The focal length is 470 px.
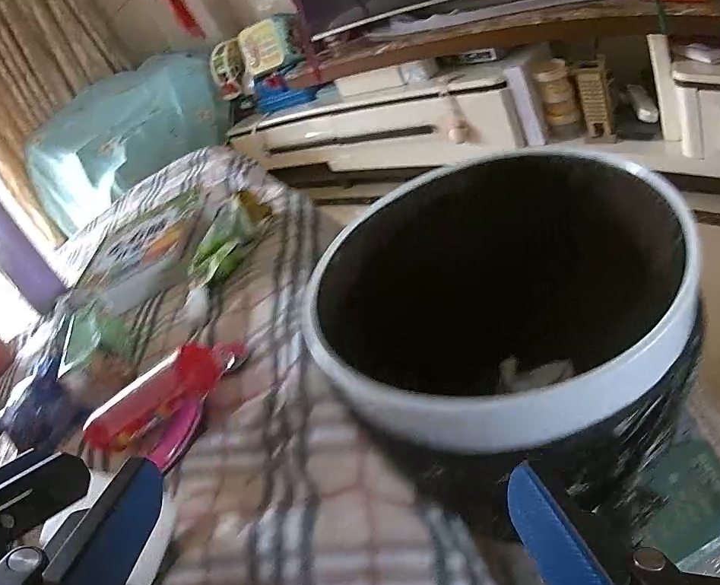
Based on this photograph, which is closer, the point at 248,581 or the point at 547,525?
the point at 547,525

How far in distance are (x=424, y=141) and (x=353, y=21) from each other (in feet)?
1.59

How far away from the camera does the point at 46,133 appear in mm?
1799

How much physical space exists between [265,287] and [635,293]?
0.24 metres

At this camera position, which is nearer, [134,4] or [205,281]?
[205,281]

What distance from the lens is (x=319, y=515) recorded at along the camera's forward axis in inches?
6.75

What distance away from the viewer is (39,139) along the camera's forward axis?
179.9 cm

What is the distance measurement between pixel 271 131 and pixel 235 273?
1363 mm

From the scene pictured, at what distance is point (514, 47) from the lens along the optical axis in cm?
107.6

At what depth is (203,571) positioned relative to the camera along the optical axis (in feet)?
0.55

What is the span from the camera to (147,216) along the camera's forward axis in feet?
1.73

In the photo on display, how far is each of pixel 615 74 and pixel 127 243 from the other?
4.012 ft

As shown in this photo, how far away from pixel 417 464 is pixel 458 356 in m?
0.16

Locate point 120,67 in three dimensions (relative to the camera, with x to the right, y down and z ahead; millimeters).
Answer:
(-1352, -1342, 2229)

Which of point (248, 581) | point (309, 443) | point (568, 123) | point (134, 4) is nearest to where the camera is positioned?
point (248, 581)

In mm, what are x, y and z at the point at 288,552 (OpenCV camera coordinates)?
(-27, 102, 162)

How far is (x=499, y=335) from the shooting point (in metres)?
0.33

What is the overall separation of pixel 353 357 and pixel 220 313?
13.0 centimetres

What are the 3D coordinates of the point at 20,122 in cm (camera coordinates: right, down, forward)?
(-172.9, -93.7, 184.1)

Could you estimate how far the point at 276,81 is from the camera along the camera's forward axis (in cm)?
150.7

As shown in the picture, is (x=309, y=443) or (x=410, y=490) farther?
(x=309, y=443)

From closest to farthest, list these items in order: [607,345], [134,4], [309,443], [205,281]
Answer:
[309,443]
[607,345]
[205,281]
[134,4]

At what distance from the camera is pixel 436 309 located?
1.048ft
